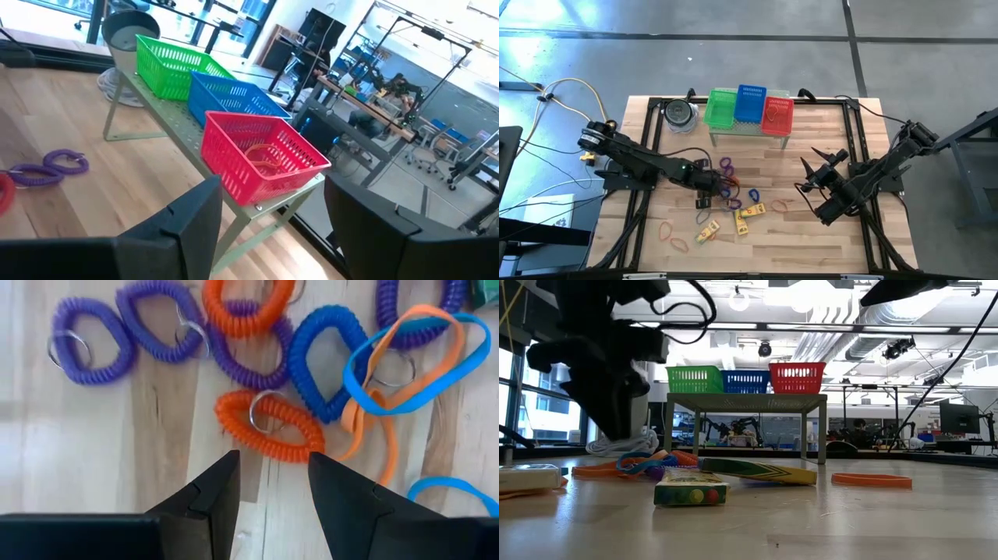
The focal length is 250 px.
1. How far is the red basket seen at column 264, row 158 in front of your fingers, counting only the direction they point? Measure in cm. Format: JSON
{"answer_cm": 25.5}
